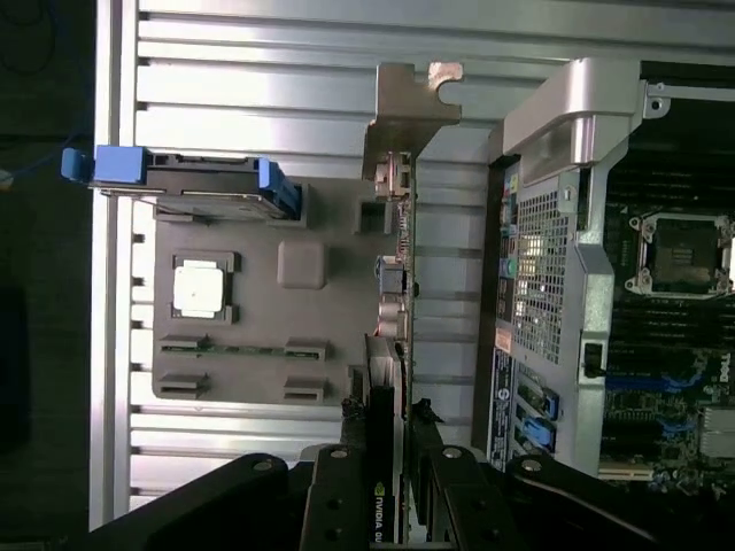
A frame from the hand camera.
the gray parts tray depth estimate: 41.3 centimeters
